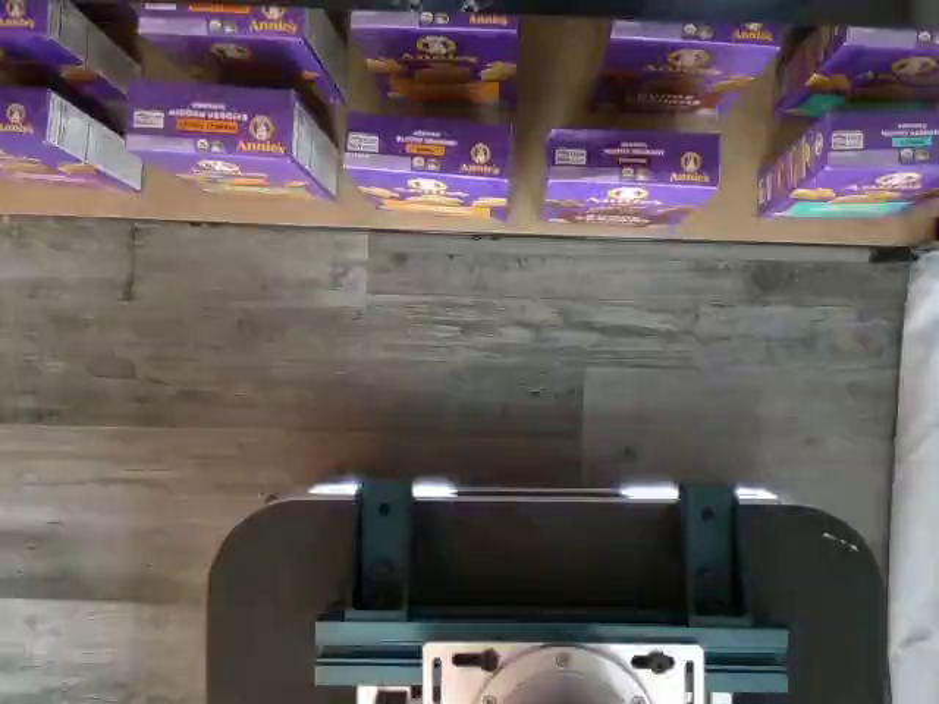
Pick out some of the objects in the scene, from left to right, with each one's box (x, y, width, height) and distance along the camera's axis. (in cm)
1. purple cracker box: [0, 87, 142, 104], 73.0 cm
2. purple cracker box: [126, 81, 213, 117], 72.2 cm
3. purple cracker box: [139, 3, 207, 100], 74.3 cm
4. purple cracker box: [345, 113, 166, 107], 72.3 cm
5. purple cracker box: [351, 10, 167, 94], 78.4 cm
6. purple cracker box: [544, 129, 176, 98], 71.9 cm
7. purple cracker box: [593, 21, 188, 90], 77.3 cm
8. purple cracker box: [757, 110, 182, 107], 71.7 cm
9. purple cracker box: [778, 26, 161, 91], 76.5 cm

